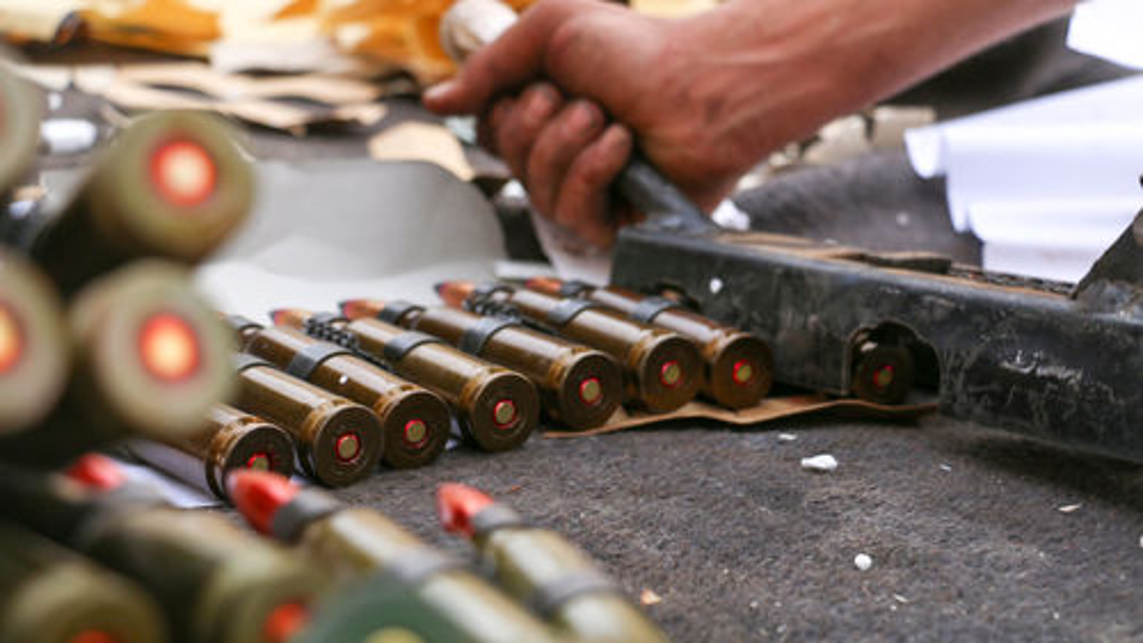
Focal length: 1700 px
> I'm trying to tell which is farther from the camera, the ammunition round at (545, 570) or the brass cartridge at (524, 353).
The brass cartridge
